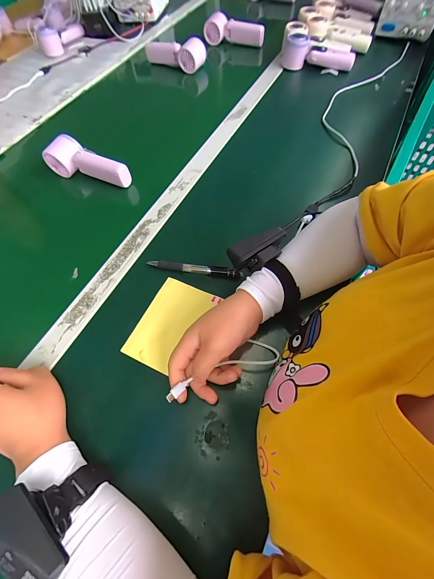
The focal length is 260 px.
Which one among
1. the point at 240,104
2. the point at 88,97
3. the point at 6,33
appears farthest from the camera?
the point at 6,33

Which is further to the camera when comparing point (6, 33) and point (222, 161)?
point (6, 33)

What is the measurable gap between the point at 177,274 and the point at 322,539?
1.022 feet

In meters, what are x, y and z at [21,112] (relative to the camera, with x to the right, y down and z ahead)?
(-0.474, -0.430, 0.629)

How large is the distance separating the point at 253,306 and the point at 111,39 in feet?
3.387

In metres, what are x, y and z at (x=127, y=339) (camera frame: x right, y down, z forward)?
(-0.117, 0.065, 0.340)

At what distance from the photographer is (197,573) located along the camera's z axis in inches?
8.85

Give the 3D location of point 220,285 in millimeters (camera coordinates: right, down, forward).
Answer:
(4, -6, 383)

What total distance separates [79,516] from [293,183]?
53.8cm

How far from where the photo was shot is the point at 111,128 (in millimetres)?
739

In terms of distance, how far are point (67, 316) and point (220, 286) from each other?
0.717 ft

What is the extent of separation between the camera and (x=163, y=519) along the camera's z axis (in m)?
0.251

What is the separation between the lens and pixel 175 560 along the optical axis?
22.4 cm

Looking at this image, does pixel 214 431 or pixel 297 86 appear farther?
pixel 297 86

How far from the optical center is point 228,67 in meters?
0.768

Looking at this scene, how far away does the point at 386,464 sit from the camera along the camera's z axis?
0.149 m

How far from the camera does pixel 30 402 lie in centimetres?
26.1

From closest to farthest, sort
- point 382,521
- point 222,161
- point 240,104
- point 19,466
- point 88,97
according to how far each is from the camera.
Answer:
point 382,521
point 19,466
point 222,161
point 240,104
point 88,97

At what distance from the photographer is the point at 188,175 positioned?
48.2cm

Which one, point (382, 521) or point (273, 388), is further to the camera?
point (273, 388)

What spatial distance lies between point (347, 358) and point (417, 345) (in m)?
0.050

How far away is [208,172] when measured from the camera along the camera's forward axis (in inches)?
18.29

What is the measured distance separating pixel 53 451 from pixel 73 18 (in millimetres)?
1216
